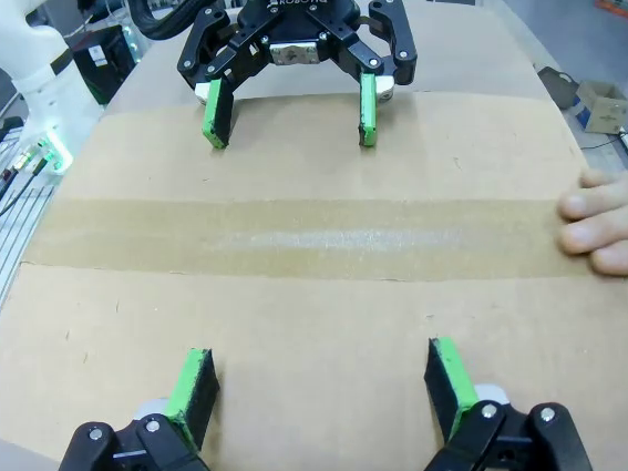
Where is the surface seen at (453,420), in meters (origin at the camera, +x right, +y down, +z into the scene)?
(0.042, 0.055, 0.106)

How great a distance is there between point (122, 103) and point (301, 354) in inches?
19.21

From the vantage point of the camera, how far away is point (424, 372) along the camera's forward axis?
0.463 ft

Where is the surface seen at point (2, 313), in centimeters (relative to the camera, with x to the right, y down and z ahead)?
(-18.2, 4.5, 18.1)

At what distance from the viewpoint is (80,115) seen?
0.59 m

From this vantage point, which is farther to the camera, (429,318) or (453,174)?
(453,174)

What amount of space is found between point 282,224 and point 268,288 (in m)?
0.04

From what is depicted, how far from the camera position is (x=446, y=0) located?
1.73m

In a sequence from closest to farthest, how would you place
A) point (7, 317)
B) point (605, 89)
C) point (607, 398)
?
point (607, 398), point (7, 317), point (605, 89)

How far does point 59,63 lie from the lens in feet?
1.66

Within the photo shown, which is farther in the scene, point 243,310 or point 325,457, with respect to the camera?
point 243,310

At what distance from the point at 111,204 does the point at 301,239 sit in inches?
4.88

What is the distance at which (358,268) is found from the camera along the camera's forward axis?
18.7 cm

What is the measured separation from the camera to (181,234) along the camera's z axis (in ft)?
0.68

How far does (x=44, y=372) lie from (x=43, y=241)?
10.1cm

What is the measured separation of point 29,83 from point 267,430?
64.6 cm

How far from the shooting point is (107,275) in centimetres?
19.5

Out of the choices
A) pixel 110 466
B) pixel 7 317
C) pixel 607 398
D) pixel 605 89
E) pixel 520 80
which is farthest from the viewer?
pixel 605 89

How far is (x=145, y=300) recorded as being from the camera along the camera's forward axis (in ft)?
0.61

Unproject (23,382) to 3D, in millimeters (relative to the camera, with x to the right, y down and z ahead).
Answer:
(-137, 69, 144)

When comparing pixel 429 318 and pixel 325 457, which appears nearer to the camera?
pixel 325 457

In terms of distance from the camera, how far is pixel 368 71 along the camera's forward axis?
223 millimetres

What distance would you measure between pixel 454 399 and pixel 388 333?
0.05 metres
